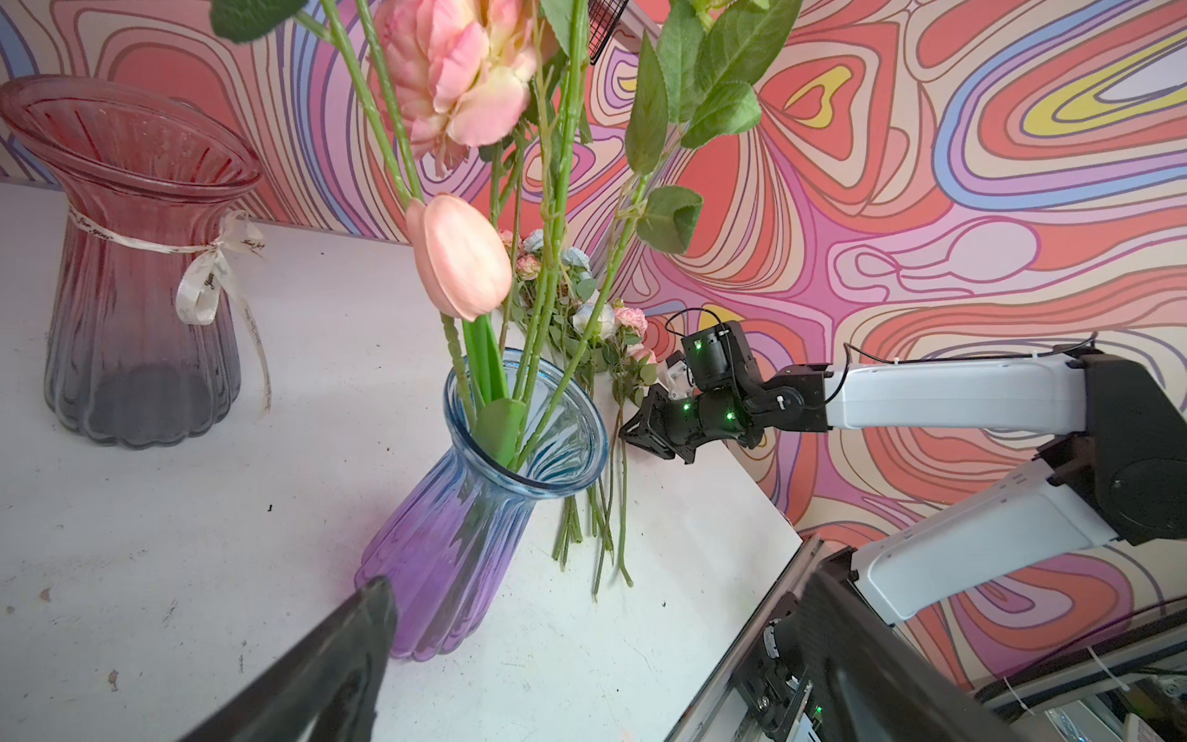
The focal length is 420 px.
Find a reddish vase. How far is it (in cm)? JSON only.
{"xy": [109, 359], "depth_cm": 26.5}
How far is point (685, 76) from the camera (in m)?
0.22
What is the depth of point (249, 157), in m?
0.27
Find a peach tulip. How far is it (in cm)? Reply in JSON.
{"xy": [463, 266], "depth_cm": 15.6}
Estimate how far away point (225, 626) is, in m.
0.27
